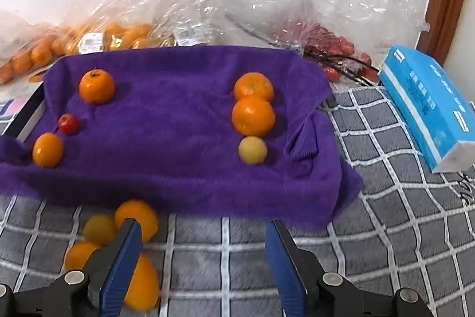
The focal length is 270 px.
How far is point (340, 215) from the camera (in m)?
0.201
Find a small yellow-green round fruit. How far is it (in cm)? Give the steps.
Position in the image: (253, 148)
Opposite edges: (238, 150), (267, 150)
Size in pixels = 267 - 238 = 29 px
Physical size: about 2.4 cm
Distance = focal length * physical size / size in pixels = 270 * 2.4 / 29 = 22.3 cm
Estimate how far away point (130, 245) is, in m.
0.097
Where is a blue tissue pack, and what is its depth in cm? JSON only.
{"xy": [433, 111], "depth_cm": 20.4}
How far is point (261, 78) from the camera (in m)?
0.273
